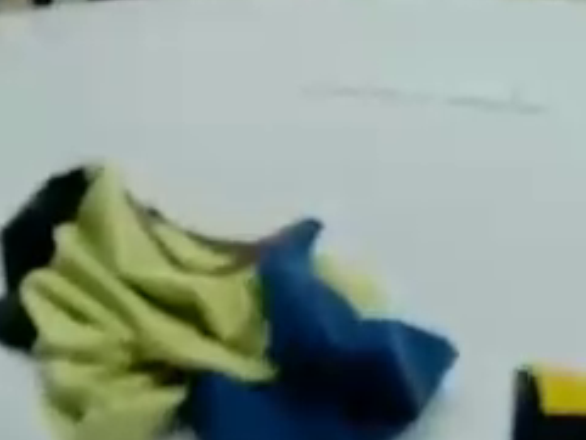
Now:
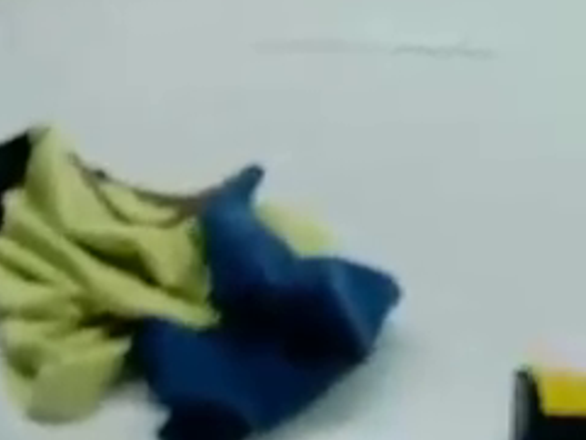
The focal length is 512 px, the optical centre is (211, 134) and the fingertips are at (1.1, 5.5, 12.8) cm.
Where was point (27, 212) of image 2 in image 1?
[80, 250]
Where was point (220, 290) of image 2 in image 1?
[278, 346]
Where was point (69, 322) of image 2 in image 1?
[118, 366]
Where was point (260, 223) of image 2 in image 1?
[320, 279]
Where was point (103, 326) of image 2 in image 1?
[153, 373]
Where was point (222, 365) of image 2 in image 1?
[276, 421]
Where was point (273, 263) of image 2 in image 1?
[335, 323]
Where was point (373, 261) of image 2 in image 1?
[432, 325]
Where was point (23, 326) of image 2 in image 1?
[71, 367]
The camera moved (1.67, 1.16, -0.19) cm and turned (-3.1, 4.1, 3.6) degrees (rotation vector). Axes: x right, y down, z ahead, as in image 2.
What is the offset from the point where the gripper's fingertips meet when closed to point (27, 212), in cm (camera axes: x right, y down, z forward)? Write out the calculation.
Match in image 1: (80, 250)
Lens distortion: too large to triangulate
Estimated depth: about 30.6 cm
Right of the camera: about -11.6 cm
Down from the camera: about 4.9 cm
Offset = (right, down, depth) - fingertips = (-11.6, 4.9, 30.6) - (1.1, 5.5, 12.8) = (-12.7, -0.6, 17.8) cm
Between the fingers? no
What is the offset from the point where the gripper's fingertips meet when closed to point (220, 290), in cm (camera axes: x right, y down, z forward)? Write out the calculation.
Match in image 1: (278, 346)
Lens distortion: too large to triangulate
Estimated depth: about 22.7 cm
Right of the camera: about 0.4 cm
Down from the camera: about 7.2 cm
Offset = (right, down, depth) - fingertips = (0.4, 7.2, 22.7) - (1.1, 5.5, 12.8) = (-0.7, 1.7, 9.9) cm
Between the fingers? no
